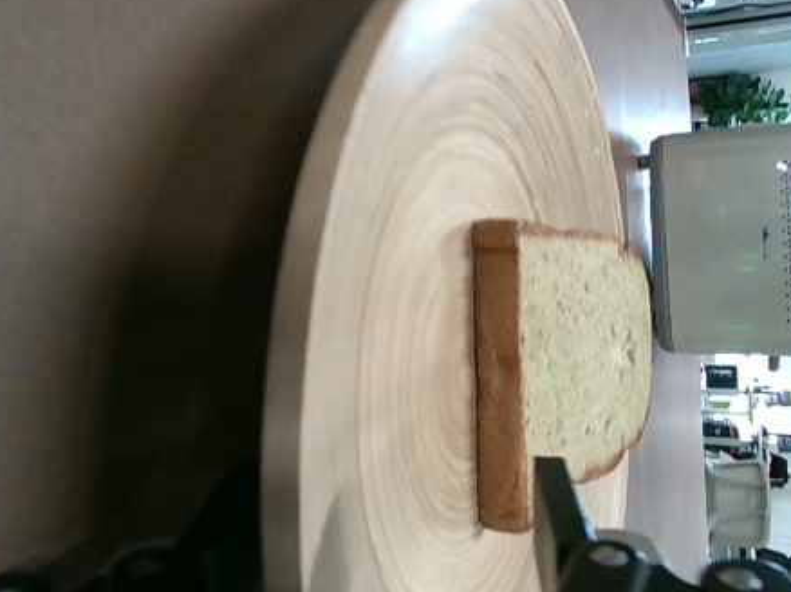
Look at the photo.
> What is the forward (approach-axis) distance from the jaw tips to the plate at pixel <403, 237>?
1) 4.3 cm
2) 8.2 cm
1) 4.3 cm
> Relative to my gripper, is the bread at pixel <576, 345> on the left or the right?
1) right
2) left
1) right
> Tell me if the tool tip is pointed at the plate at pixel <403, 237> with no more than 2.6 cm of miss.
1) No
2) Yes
1) No
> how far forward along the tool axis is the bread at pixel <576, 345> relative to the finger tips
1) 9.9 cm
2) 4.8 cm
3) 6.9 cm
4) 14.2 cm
4) 14.2 cm
